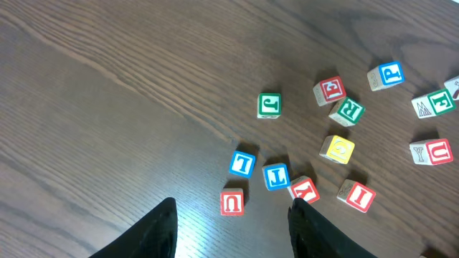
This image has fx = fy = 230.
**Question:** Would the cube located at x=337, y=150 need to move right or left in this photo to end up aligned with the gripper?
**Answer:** Left.

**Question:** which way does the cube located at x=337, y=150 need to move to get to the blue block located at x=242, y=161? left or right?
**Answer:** Left.

